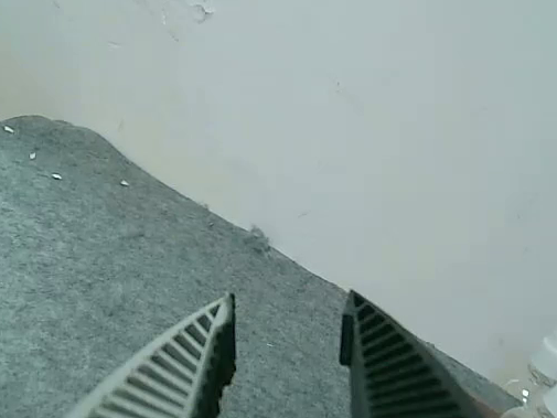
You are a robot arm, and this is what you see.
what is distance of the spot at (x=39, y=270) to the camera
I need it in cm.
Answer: Approx. 37.3 centimetres.
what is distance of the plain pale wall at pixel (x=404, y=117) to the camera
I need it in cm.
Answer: Approx. 45.4 centimetres.
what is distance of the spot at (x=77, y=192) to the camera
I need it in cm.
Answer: Approx. 48.9 centimetres.
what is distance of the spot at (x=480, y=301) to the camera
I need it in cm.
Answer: Approx. 46.8 centimetres.
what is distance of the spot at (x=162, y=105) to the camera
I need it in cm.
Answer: Approx. 55.3 centimetres.
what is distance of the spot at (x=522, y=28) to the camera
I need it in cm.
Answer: Approx. 40.1 centimetres.
